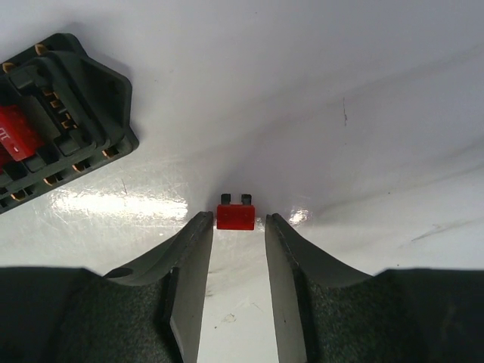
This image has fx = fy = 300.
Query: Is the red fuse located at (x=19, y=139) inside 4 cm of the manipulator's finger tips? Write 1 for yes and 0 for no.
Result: 0
